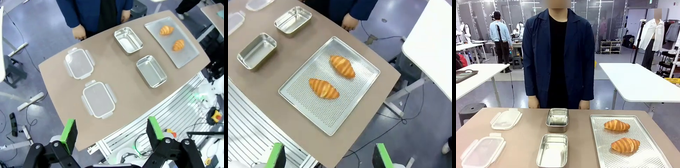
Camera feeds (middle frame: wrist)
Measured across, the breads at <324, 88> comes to 8 cm.
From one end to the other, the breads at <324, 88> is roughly 13 cm.
